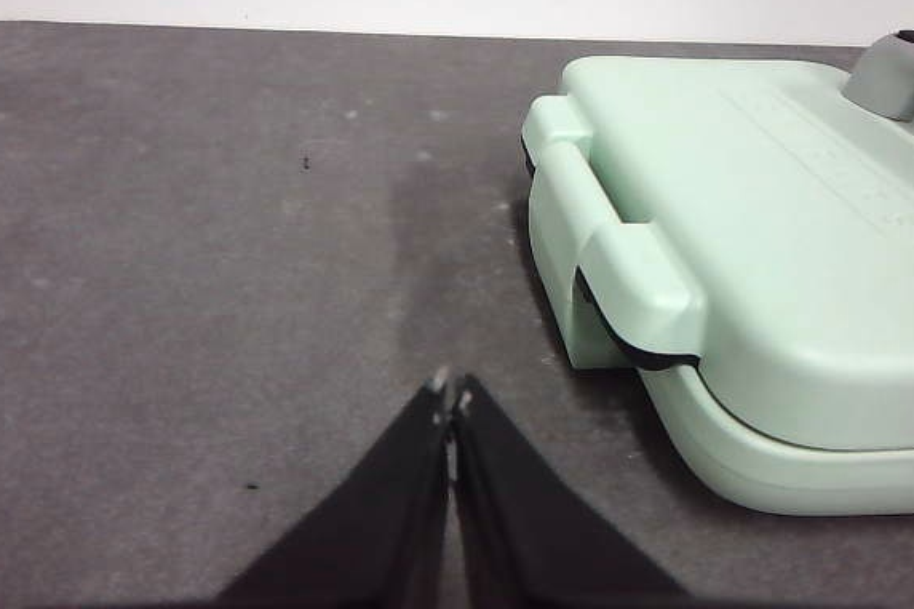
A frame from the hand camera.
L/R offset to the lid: 126mm to the right.
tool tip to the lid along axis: 146mm.
